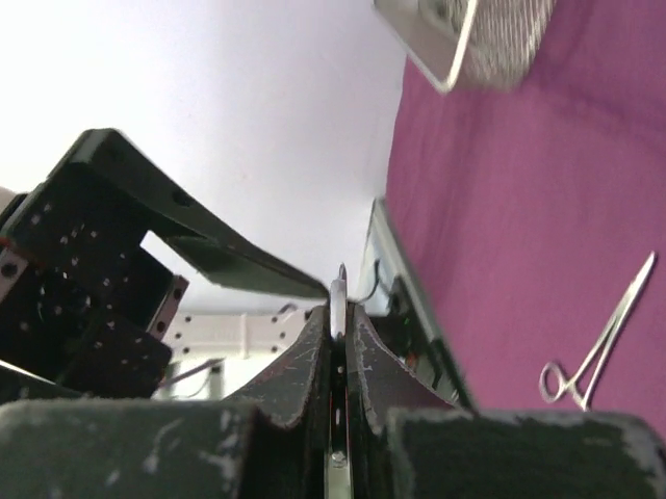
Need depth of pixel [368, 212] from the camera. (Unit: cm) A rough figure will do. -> 86
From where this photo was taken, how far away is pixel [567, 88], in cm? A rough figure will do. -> 31
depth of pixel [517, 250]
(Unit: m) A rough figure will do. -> 0.37
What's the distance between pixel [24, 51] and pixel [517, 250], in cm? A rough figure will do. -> 71
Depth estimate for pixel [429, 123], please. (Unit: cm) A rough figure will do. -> 57
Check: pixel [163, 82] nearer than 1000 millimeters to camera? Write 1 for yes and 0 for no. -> 1
